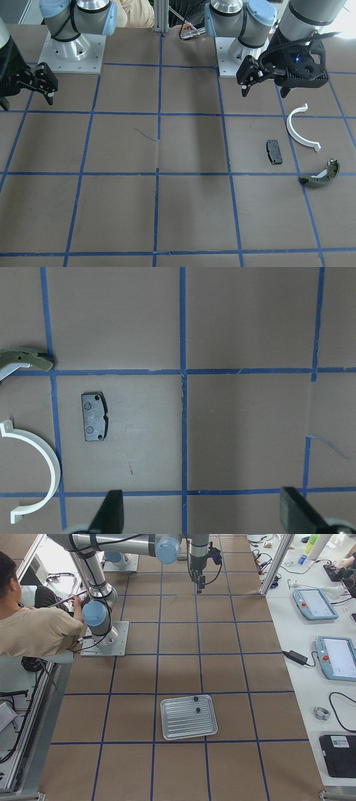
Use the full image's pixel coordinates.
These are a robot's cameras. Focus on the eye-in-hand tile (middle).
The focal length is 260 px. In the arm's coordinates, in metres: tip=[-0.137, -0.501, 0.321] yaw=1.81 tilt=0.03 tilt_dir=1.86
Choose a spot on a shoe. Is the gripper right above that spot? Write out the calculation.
Shoe: pixel (24, 359)
Going straight down, the gripper lands at: (182, 412)
Gap right in the image ≈ -0.273 m
Gap up in the image ≈ 0.103 m
Image right, in the arm's axes = (cos(yaw), sin(yaw)) = (cos(1.81), sin(1.81)) = (-0.237, 0.972)
Image up, in the arm's axes = (-sin(yaw), cos(yaw)) = (-0.972, -0.237)
Move = gap right · image right + gap up · image up = -0.273 · (-0.237, 0.972) + 0.103 · (-0.972, -0.237) = (-0.035, -0.290) m
New position = tip + move = (-0.137, -0.501) + (-0.035, -0.290) = (-0.172, -0.791) m
Distance to move = √((-0.035)² + (-0.290)²) = 0.292 m
Lined up (within 0.02 m)? 0.292 ≥ 0.02, so no
